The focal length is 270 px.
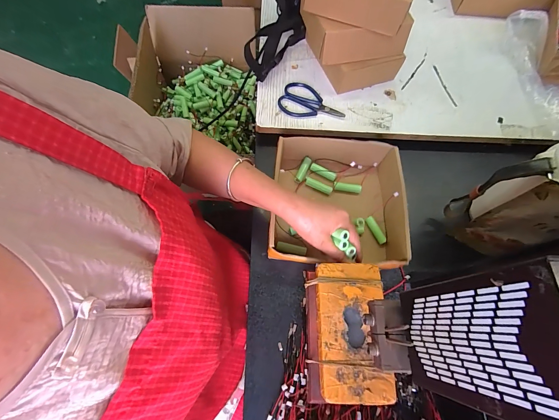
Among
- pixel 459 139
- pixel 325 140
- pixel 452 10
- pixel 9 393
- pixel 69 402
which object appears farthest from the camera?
pixel 452 10

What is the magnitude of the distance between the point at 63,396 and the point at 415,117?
598 millimetres

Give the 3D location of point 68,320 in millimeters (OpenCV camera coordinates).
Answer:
(-130, 68, 168)

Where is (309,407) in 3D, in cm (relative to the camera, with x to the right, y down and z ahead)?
(3.8, 24.8, 34.3)

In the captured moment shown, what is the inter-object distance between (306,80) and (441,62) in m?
0.296

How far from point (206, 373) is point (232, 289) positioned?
171 millimetres

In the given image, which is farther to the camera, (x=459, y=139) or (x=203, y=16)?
(x=203, y=16)

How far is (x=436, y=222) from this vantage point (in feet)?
1.559

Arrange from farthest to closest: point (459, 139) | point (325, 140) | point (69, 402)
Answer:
1. point (459, 139)
2. point (325, 140)
3. point (69, 402)

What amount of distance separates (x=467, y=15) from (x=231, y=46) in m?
0.587

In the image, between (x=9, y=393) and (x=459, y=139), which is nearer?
(x=9, y=393)

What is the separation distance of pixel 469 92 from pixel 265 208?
0.501 meters

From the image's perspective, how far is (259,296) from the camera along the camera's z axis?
0.419m

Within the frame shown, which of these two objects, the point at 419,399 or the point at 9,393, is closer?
the point at 9,393

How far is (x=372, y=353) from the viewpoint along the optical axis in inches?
9.02

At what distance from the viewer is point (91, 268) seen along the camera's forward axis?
0.187m

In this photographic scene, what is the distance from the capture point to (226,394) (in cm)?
40.2

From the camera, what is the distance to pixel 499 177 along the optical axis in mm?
370

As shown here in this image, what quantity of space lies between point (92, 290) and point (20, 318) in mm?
38

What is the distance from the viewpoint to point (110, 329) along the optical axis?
0.191 m

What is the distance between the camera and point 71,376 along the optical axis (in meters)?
0.166

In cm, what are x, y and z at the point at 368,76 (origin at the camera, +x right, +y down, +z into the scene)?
(16.8, -25.2, 51.5)

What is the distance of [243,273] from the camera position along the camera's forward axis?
1.528ft
